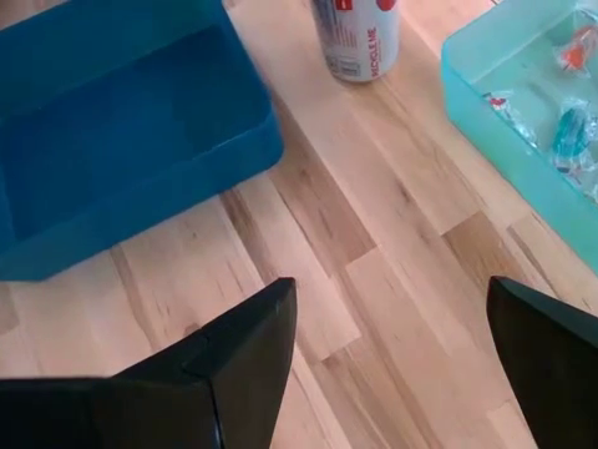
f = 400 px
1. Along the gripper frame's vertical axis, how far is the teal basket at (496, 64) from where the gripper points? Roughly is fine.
up: 6 cm
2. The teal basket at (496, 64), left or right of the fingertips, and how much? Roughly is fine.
right: 11 cm
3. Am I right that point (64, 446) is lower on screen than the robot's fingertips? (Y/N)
Y
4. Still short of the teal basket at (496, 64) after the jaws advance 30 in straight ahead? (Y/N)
N
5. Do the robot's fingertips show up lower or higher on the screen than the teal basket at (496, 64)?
lower
